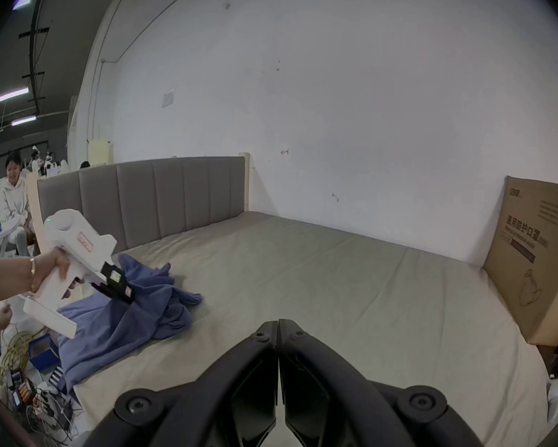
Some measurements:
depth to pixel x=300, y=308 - 0.462 meters
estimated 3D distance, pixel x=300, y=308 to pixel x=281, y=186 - 0.873 meters
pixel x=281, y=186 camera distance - 1.217 meters
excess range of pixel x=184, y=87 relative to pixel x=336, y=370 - 1.406 meters
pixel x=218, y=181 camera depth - 1.069 meters
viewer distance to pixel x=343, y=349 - 0.339 meters
